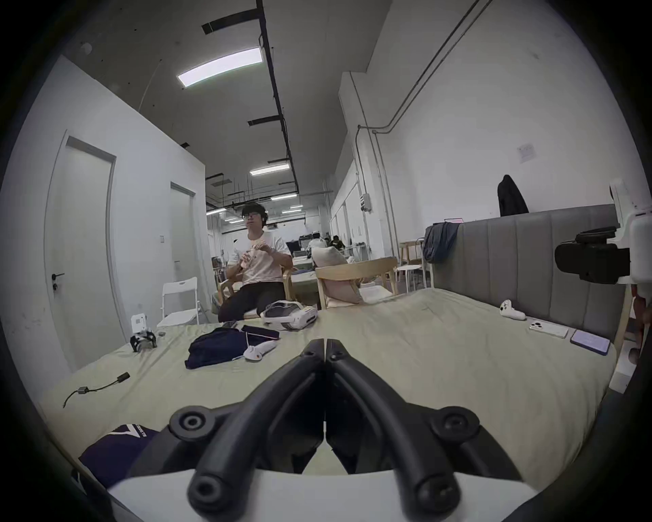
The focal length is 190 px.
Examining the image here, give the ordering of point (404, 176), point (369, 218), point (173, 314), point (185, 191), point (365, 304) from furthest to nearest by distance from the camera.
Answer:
point (369, 218) > point (404, 176) > point (185, 191) > point (173, 314) > point (365, 304)

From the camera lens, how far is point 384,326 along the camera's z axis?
0.736m

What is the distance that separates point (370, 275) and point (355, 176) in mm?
4507

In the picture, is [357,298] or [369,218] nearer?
[357,298]

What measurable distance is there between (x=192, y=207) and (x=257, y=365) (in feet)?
12.226

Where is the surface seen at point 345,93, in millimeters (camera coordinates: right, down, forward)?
(506, -4365, 3766)

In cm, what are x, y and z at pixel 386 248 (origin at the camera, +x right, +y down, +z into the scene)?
(122.7, -26.0, 383.7)

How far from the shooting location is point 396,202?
12.169ft

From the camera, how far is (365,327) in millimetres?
762

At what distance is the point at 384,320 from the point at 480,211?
2.120 metres

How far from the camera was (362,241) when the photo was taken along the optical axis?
5.223 metres

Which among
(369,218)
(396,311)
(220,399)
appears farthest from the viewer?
(369,218)

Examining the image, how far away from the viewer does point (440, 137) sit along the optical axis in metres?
2.123

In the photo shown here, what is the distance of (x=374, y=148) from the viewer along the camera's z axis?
3.662 m

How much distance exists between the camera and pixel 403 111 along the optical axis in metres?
2.754

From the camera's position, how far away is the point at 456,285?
0.894 meters

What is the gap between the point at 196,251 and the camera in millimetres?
3124

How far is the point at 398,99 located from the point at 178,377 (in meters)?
4.665

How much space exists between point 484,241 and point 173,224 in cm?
368.0

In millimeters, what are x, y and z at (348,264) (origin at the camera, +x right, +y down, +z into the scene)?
(123, 18, 1070)

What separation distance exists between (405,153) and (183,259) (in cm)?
453.3

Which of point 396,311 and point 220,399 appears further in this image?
point 396,311

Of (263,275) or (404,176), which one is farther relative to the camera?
(404,176)
